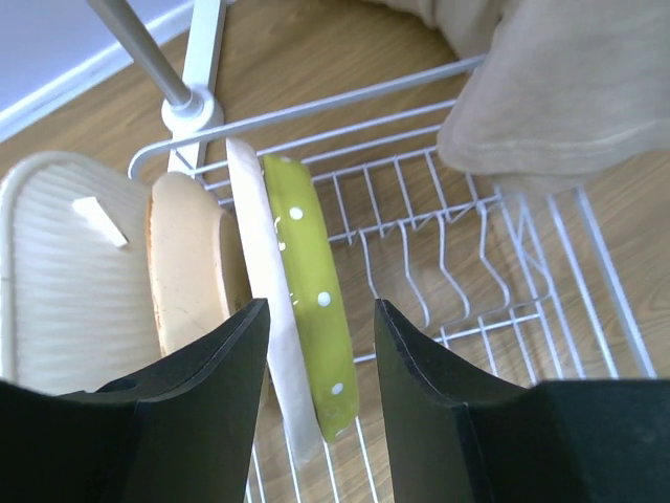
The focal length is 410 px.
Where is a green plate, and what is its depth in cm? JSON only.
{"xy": [308, 261], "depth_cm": 19.8}
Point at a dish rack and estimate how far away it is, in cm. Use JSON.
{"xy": [492, 269], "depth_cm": 37.5}
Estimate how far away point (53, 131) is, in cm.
46.0
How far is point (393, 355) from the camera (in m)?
0.096
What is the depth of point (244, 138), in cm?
43.1
